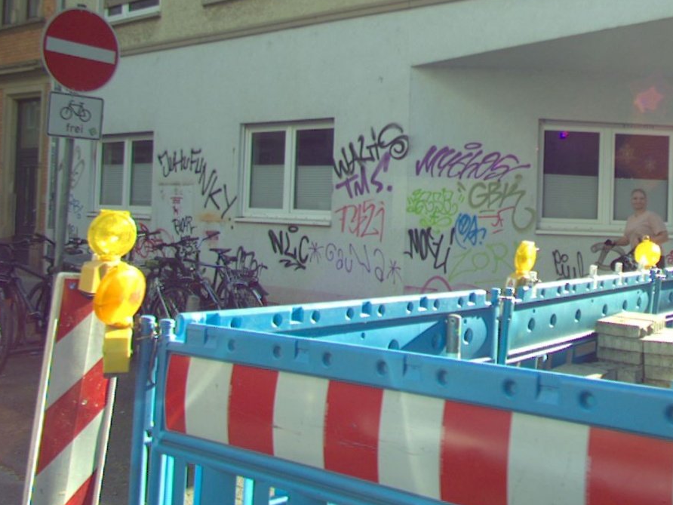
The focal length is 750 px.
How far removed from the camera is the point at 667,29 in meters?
7.22

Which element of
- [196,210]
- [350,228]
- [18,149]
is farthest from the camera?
[18,149]

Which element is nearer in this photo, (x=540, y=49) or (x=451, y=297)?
(x=540, y=49)

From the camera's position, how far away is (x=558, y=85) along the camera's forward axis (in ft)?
29.0

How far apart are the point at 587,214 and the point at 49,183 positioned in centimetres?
971

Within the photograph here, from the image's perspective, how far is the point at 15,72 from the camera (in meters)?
14.9

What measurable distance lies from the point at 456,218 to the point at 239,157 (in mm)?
3597

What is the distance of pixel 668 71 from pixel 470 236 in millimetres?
3099

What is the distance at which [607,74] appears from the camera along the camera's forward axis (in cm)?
877

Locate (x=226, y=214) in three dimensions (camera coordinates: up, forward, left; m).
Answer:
(0.54, 11.05, 1.55)

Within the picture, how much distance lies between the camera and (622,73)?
8739 millimetres

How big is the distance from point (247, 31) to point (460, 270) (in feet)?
15.1

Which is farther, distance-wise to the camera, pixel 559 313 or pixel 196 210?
pixel 196 210

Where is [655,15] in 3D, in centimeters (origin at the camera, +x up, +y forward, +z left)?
(220, 681, -305)

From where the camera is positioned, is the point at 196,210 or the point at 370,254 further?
the point at 196,210

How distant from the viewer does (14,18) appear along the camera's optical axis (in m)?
15.3

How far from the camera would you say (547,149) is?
8999mm

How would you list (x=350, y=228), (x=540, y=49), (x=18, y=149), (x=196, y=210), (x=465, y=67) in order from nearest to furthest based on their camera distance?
(x=540, y=49), (x=465, y=67), (x=350, y=228), (x=196, y=210), (x=18, y=149)

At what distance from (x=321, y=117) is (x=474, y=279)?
113 inches

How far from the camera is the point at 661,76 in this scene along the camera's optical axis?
8.80 meters

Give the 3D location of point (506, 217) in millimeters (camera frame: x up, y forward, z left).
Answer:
(406, 8864, -2043)

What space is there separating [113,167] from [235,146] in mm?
3440

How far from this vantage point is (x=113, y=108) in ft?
42.8
